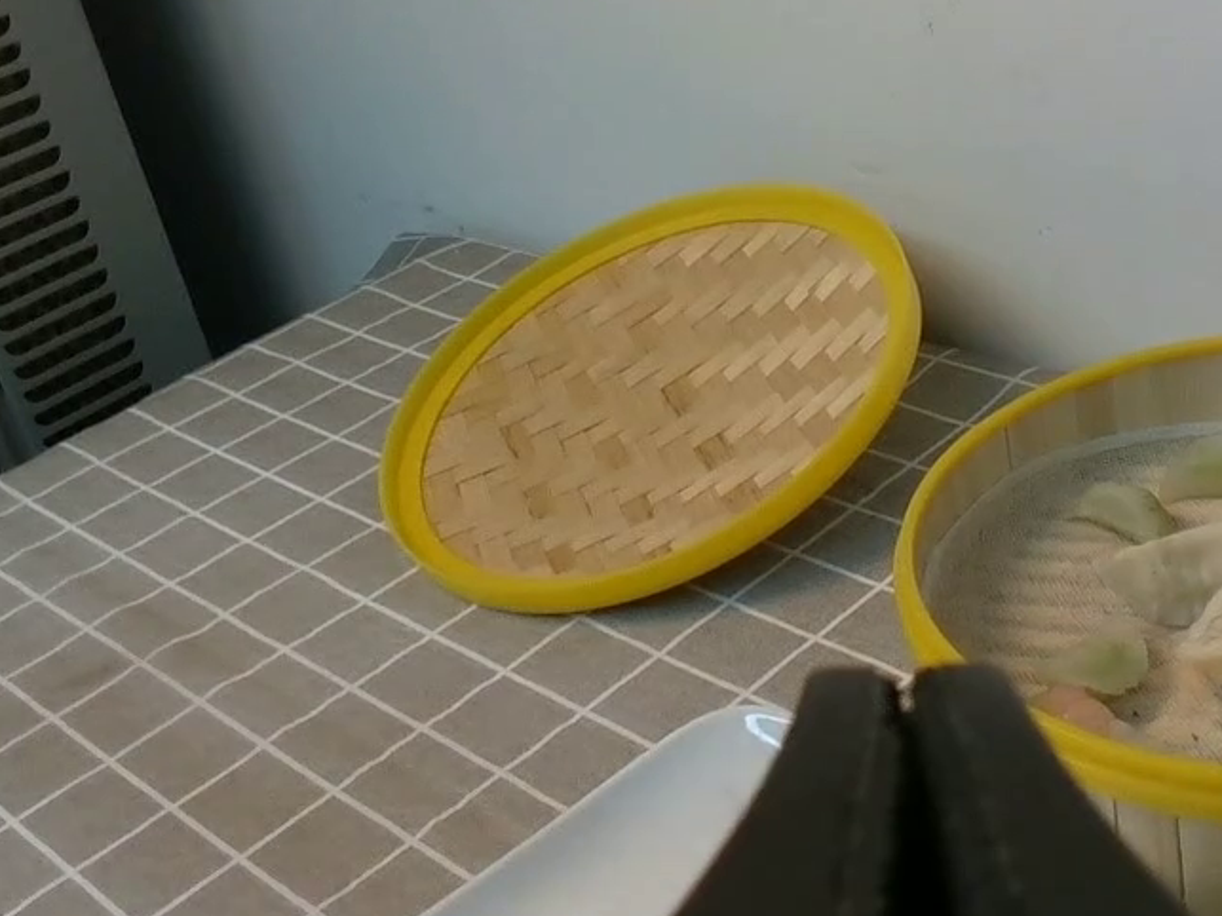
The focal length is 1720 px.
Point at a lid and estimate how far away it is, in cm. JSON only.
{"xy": [647, 405], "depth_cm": 67.5}
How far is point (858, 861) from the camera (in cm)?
8.0
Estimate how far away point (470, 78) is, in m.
0.940
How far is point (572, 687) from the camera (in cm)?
56.5
